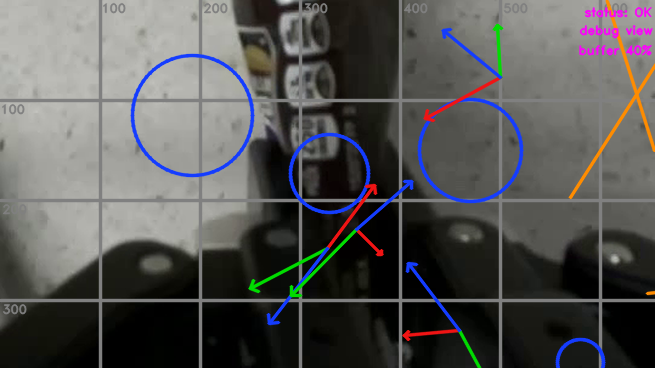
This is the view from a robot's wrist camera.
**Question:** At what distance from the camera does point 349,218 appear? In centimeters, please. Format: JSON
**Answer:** {"estimate_cm": 14.9}

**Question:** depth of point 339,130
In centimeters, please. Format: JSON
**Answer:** {"estimate_cm": 14.3}

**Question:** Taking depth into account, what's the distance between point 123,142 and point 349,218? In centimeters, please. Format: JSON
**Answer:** {"estimate_cm": 6.7}

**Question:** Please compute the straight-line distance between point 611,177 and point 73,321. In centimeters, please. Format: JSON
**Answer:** {"estimate_cm": 14.6}

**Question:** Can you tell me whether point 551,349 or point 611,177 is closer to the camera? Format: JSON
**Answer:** {"estimate": "point 551,349"}

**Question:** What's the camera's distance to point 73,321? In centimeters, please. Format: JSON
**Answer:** {"estimate_cm": 10.6}

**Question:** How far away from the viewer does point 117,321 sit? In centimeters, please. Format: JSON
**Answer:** {"estimate_cm": 10.8}

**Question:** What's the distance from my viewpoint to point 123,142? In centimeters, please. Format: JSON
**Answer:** {"estimate_cm": 19.2}

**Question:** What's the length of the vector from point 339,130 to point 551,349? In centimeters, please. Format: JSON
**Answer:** {"estimate_cm": 5.4}

